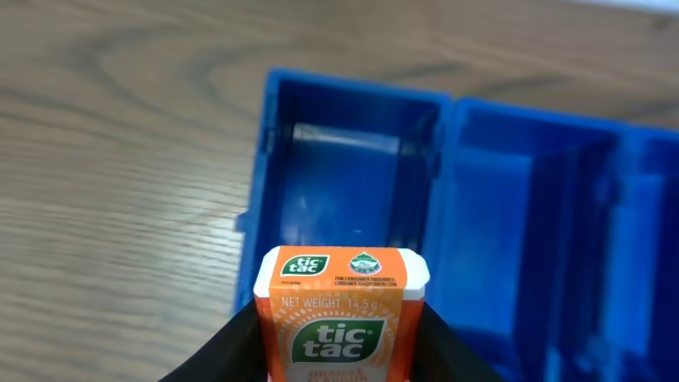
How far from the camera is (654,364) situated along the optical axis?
238 mm

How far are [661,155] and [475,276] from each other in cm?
13.6

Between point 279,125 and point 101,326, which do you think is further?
point 101,326

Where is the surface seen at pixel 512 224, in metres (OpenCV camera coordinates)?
(0.137, 0.025, 0.259)

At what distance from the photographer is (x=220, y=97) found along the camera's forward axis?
259 mm

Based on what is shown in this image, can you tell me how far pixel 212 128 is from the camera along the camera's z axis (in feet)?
0.846

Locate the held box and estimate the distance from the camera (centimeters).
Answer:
(342, 318), 7.6 centimeters

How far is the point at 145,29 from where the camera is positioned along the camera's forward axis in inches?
10.20

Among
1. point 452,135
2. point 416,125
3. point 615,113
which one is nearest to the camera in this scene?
point 452,135

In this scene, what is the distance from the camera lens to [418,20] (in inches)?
10.62

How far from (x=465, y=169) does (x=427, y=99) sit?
0.325ft

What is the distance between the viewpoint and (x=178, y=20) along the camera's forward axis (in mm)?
261

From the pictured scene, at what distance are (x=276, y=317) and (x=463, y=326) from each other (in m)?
0.218

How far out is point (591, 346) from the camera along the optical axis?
0.608 ft

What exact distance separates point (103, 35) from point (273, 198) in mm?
192

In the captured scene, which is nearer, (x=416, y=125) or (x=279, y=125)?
(x=279, y=125)

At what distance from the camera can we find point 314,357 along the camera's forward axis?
0.268 ft

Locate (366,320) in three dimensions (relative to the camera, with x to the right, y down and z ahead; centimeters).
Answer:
(0.8, 2.9, 7.6)
